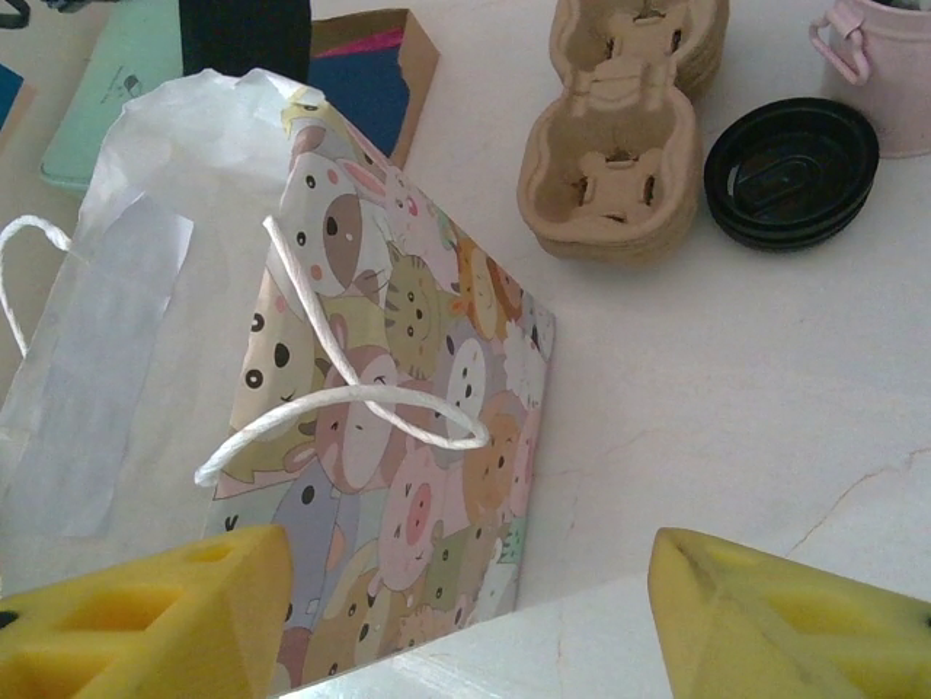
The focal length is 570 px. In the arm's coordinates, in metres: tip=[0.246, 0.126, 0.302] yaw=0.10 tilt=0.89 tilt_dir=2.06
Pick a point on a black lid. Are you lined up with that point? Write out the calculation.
Black lid: at (790, 171)
Going straight down, the gripper lands at: (675, 548)
Gap right in the picture: about 0.095 m
Gap up in the picture: about 0.220 m
Picture right, in the arm's axes = (cos(yaw), sin(yaw)) = (cos(0.10), sin(0.10)) = (0.995, 0.100)
Picture up, in the arm's axes = (-sin(yaw), cos(yaw)) = (-0.100, 0.995)
Move = gap right * picture right + gap up * picture up = 0.095 * (0.995, 0.100) + 0.220 * (-0.100, 0.995) = (0.073, 0.228) m
Target = tip + move = (0.246, 0.126) + (0.073, 0.228) = (0.319, 0.354) m
Length of the move = sqrt(0.073^2 + 0.228^2) = 0.239 m
Lined up (within 0.02 m)? 0.239 >= 0.02, so no
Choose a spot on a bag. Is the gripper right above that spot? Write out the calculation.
Bag: at (402, 516)
Going straight down, the gripper lands at: (675, 548)
Gap right in the picture: about -0.087 m
Gap up in the picture: about 0.013 m
Picture right, in the arm's axes = (cos(yaw), sin(yaw)) = (cos(0.10), sin(0.10)) = (0.995, 0.100)
Picture up, in the arm's axes = (-sin(yaw), cos(yaw)) = (-0.100, 0.995)
Move = gap right * picture right + gap up * picture up = -0.087 * (0.995, 0.100) + 0.013 * (-0.100, 0.995) = (-0.088, 0.004) m
Target = tip + move = (0.246, 0.126) + (-0.088, 0.004) = (0.158, 0.130) m
Length of the move = sqrt((-0.088)^2 + 0.004^2) = 0.088 m
Lined up (within 0.02 m)? 0.088 >= 0.02, so no
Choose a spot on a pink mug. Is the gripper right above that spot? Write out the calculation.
Pink mug: at (877, 50)
Going straight down, the gripper lands at: (675, 548)
Gap right in the picture: about 0.133 m
Gap up in the picture: about 0.238 m
Picture right, in the arm's axes = (cos(yaw), sin(yaw)) = (cos(0.10), sin(0.10)) = (0.995, 0.100)
Picture up, in the arm's axes = (-sin(yaw), cos(yaw)) = (-0.100, 0.995)
Move = gap right * picture right + gap up * picture up = 0.133 * (0.995, 0.100) + 0.238 * (-0.100, 0.995) = (0.109, 0.250) m
Target = tip + move = (0.246, 0.126) + (0.109, 0.250) = (0.355, 0.376) m
Length of the move = sqrt(0.109^2 + 0.250^2) = 0.273 m
Lined up (within 0.02 m)? 0.273 >= 0.02, so no
